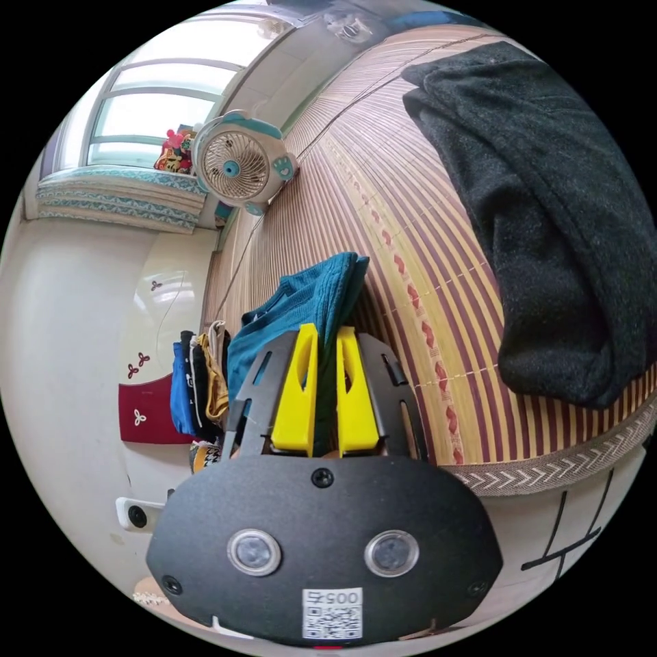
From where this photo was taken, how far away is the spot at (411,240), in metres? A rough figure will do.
Somewhere near 0.15 m.
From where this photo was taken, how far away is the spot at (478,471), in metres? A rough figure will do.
Somewhere near 0.09 m.
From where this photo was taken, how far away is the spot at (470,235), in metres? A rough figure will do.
Somewhere near 0.11 m.
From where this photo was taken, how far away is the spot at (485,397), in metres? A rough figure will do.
Somewhere near 0.10 m.
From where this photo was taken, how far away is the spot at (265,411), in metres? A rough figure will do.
Somewhere near 0.07 m.
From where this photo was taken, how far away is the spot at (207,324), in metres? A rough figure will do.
Somewhere near 1.05 m.
